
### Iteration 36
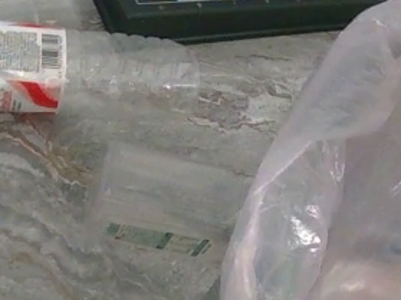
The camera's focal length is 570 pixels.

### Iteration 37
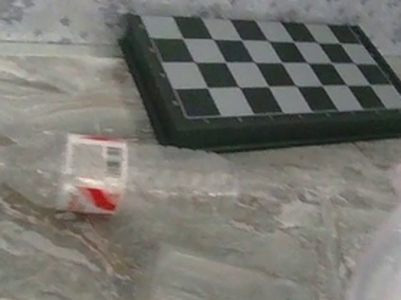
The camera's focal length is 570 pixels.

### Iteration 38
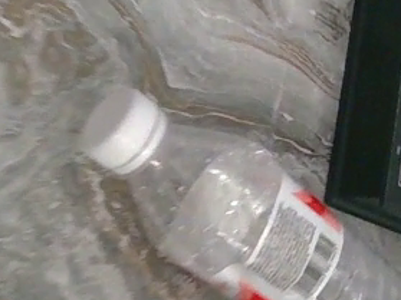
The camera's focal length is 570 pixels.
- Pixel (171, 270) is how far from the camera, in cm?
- 27.8 cm
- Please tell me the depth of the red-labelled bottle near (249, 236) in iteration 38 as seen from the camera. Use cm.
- 23.0 cm
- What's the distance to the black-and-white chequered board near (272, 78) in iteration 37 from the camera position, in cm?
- 65.5 cm
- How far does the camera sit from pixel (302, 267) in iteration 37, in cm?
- 54.2 cm
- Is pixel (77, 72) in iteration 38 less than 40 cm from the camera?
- yes
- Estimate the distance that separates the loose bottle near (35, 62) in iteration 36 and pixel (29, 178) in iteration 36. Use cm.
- 8.4 cm
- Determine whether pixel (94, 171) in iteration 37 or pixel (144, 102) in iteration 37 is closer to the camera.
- pixel (94, 171) in iteration 37
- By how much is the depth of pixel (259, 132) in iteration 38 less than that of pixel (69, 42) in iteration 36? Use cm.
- 8.7 cm
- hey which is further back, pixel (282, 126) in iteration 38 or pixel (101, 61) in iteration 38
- pixel (282, 126) in iteration 38
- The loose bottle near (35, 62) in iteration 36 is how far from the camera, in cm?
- 39.4 cm
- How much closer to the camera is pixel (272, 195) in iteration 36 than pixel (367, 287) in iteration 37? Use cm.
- 7.0 cm
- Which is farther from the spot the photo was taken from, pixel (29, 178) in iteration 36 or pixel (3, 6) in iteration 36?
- pixel (3, 6) in iteration 36
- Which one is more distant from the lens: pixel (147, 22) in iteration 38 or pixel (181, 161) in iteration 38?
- pixel (147, 22) in iteration 38
